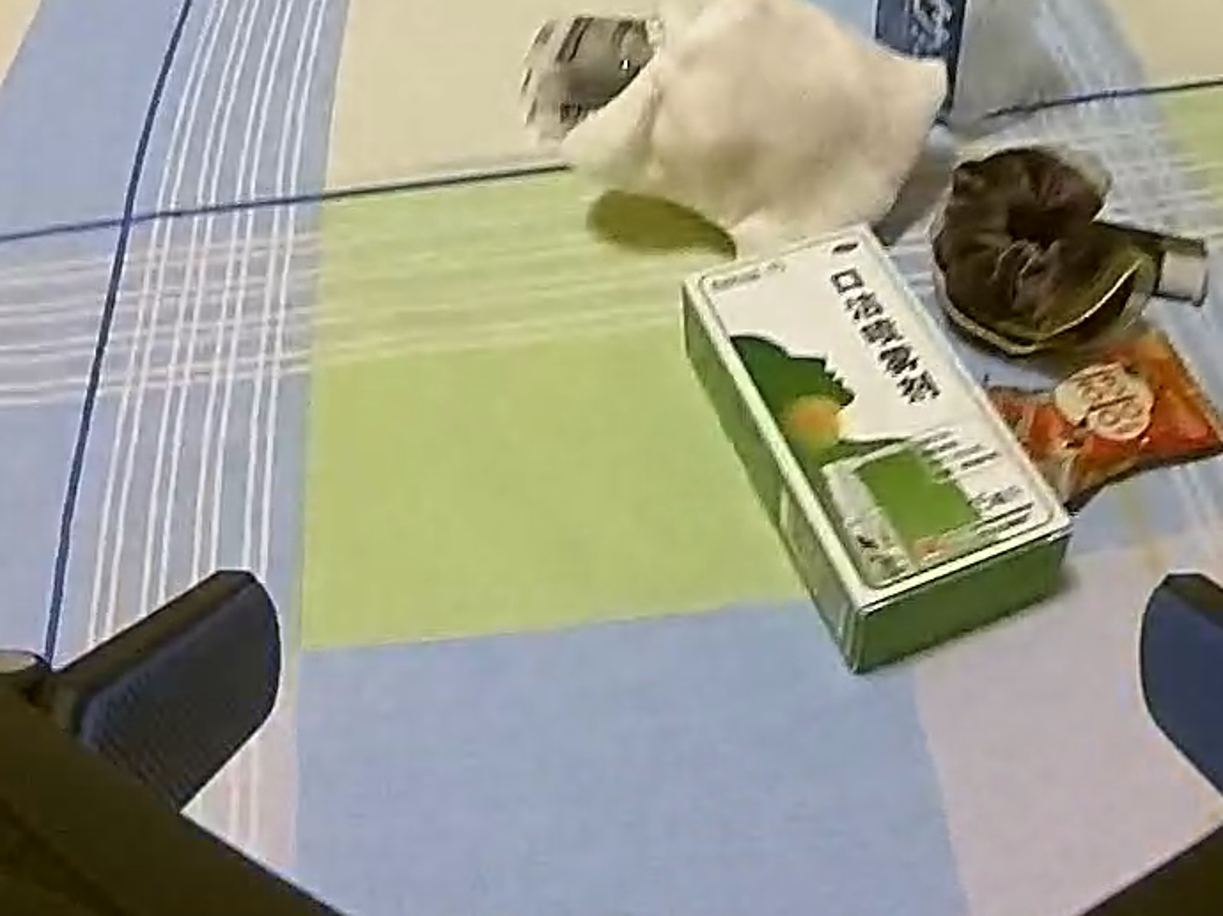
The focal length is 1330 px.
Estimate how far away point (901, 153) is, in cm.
40.3
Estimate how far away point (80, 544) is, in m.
0.340
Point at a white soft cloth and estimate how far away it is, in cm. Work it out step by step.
Position in the image: (763, 117)
Opposite edges: (649, 65), (901, 186)
Size in pixels = √((901 - 649)² + (186 - 65)²) = 280 px
Physical size ≈ 8.6 cm
Distance from the camera = focal length × physical size / size in pixels = 1330 × 8.6 / 280 = 40.9 cm
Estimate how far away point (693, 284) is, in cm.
36.3
